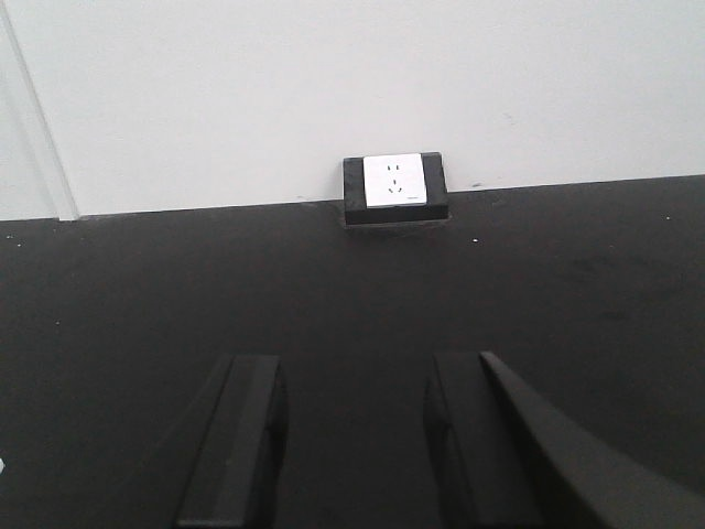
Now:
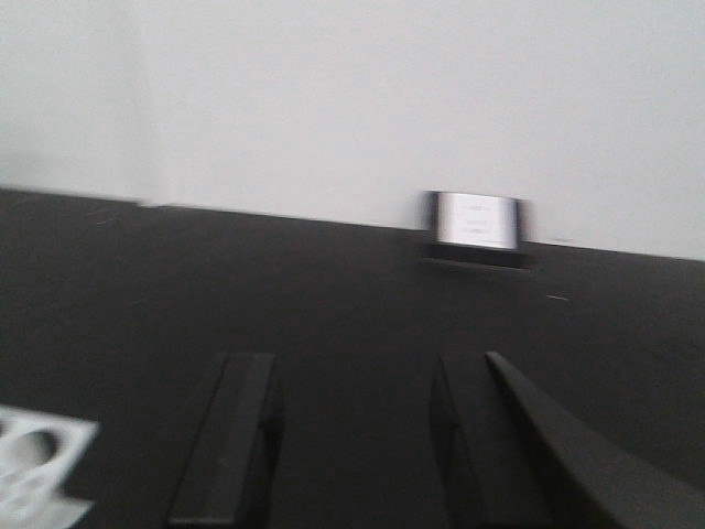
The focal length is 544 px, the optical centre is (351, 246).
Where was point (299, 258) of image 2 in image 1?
[226, 247]
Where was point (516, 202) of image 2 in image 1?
[433, 155]
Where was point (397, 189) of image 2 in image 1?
[313, 162]
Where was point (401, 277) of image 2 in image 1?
[330, 247]
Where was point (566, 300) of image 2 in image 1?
[487, 241]
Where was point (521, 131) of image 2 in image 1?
[421, 87]
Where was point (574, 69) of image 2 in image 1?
[459, 19]
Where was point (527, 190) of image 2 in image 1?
[441, 142]
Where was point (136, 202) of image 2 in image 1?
[50, 219]
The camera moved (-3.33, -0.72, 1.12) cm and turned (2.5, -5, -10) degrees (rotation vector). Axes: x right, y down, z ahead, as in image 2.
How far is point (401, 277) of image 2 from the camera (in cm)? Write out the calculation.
Same point in image 1: (330, 247)
Lens distortion: small
With the camera's turn undone = (330, 247) rotated by (-2.5, 5, 10) degrees = (375, 271)
Disparity in x = 375 - 401 = -26 px
Pixels from centre = 375 - 351 = 24 px
Depth = (focal length * move right - pixels from centre * move ahead) / disparity = (544 * (-3.33) - 24 * 1.12) / (-26) = (-1811.52 - 26.88) / (-26) = -1838.4 / (-26) = 70.7 cm
